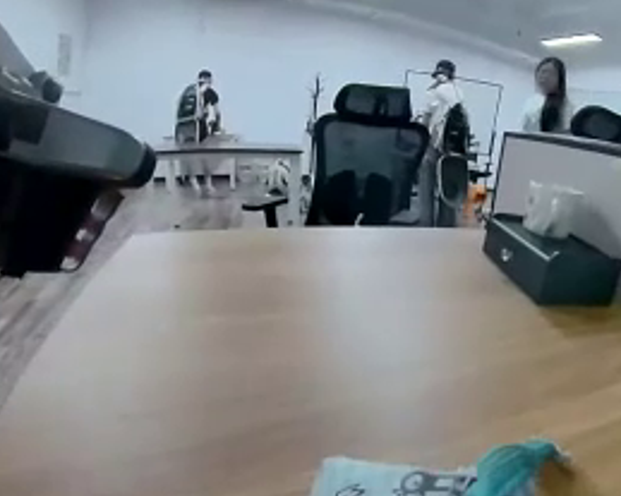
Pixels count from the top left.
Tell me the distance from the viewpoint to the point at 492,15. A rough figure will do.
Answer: 191 inches
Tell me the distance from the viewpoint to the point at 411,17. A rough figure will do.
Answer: 200 inches
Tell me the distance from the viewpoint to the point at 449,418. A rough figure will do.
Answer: 10 inches
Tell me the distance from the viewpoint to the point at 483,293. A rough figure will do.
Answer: 18 inches
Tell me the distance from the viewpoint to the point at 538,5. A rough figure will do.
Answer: 164 inches
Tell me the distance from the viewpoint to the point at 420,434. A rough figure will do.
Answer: 9 inches
